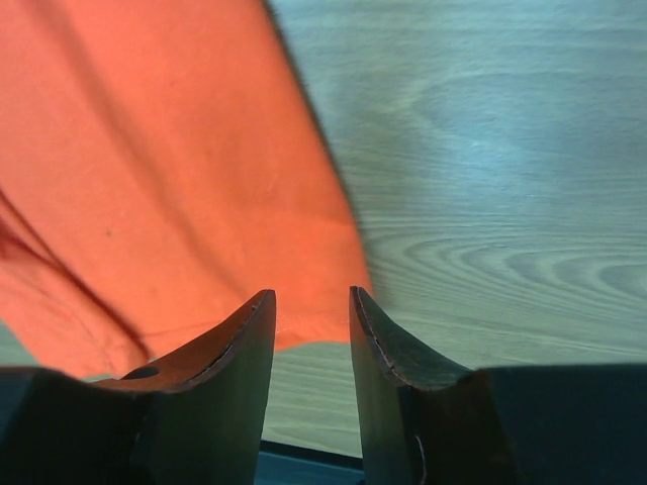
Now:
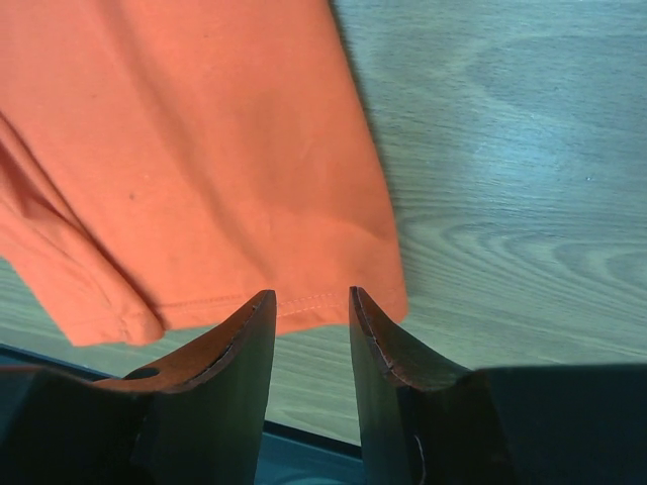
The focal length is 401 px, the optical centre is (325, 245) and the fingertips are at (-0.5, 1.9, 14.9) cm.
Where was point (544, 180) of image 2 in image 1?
[491, 198]
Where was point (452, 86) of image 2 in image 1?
[401, 120]
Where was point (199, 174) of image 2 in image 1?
[173, 209]
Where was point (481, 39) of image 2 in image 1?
[423, 79]
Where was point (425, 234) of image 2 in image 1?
[389, 253]
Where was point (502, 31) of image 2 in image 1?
[441, 72]
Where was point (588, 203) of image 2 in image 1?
[532, 217]
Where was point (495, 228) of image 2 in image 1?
[453, 244]
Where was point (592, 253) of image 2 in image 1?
[541, 260]
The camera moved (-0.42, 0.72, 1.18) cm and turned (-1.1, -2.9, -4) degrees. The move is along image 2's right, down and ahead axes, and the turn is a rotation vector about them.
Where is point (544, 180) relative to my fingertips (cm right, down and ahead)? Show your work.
In image 1: (491, 198)
Lens distortion: small
Corrected for the turn = (491, 198) rotated by (1.1, 2.9, 4) degrees = (519, 202)
Parallax in x = 519 - 544 = -25 px
Pixels from centre = 519 - 325 = 194 px
Depth = (focal length * move right - pixels from centre * move ahead) / parallax = (401 * (-0.42) - 194 * 1.18) / (-25) = (-168.42 - 228.92) / (-25) = -397.34 / (-25) = 15.9 cm
Right of the camera = (x - centre x) * depth / focal length = (544 - 325) * 15.9 / 401 = 8.7 cm
Down from the camera = (y - centre y) * depth / focal length = (180 - 245) * 15.9 / 401 = -2.6 cm
From the fingertips = (right, down, depth) - fingertips = (8.7, -2.6, 15.9) - (-0.5, 1.9, 14.9) = (9.2, -4.5, 1.0) cm
Is that point where the fingertips would close? no
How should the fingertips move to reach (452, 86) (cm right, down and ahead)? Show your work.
In image 1: (401, 120)
Lens distortion: small
Corrected for the turn = (401, 120) rotated by (1.1, 2.9, 4) degrees = (432, 116)
Parallax in y = 116 - 86 = 30 px
Pixels from centre = 116 - 245 = -129 px
Depth = (focal length * move down - pixels from centre * move ahead) / parallax = (401 * 0.72 - (-129) * 1.18) / 30 = (288.72 - (-152.22)) / 30 = 440.94 / 30 = 14.7 cm
Right of the camera = (x - centre x) * depth / focal length = (452 - 325) * 14.7 / 401 = 4.7 cm
Down from the camera = (y - centre y) * depth / focal length = (86 - 245) * 14.7 / 401 = -5.8 cm
From the fingertips = (right, down, depth) - fingertips = (4.7, -5.8, 14.7) - (-0.5, 1.9, 14.9) = (5.2, -7.7, -0.2) cm
Is that point where the fingertips would close? no
